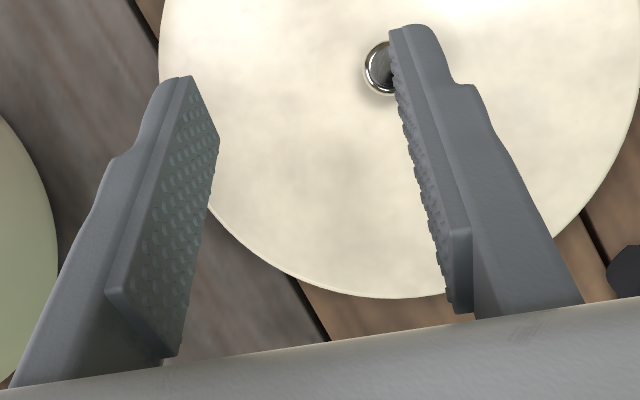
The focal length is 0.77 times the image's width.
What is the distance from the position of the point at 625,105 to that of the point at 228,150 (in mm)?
164

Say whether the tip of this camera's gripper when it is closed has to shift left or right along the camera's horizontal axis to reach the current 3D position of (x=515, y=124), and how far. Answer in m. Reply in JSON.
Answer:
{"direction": "right", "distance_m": 0.086}

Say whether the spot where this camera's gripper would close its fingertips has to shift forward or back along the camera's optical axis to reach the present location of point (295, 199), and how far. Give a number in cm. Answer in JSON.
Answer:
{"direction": "forward", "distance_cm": 7.7}

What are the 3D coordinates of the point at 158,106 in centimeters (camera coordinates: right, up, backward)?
(-3.9, 2.2, -12.0)

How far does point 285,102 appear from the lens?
0.692 ft

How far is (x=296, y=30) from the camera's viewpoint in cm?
20.5

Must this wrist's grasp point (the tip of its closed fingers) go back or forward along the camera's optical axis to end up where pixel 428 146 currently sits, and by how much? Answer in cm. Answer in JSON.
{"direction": "back", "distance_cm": 5.4}

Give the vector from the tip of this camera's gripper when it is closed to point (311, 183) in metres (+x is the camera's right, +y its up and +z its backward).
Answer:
(0.003, -0.029, -0.075)

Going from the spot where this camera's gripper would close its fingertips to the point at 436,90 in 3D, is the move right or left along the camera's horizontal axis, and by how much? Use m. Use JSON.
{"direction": "right", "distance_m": 0.029}

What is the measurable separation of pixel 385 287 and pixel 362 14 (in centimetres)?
11.6

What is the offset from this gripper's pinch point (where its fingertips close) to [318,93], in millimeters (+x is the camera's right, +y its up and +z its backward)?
(6, 8, -67)

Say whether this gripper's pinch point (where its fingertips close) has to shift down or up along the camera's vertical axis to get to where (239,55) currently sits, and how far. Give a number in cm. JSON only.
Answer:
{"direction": "up", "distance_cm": 2.5}

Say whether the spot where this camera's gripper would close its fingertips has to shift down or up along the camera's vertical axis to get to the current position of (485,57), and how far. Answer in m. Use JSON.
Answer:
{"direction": "up", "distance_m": 0.021}

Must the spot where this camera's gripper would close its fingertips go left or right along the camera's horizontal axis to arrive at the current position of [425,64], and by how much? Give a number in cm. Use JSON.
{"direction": "right", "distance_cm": 2.9}

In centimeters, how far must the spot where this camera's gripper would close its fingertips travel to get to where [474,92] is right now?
6.0

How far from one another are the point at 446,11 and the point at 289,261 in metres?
0.124

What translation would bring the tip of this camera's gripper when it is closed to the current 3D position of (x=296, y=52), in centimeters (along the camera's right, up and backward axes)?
(-0.4, 2.5, -6.5)

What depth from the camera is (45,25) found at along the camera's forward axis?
9.22 inches

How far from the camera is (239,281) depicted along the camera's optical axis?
246 mm

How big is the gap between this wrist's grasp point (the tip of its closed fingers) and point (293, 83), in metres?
0.069
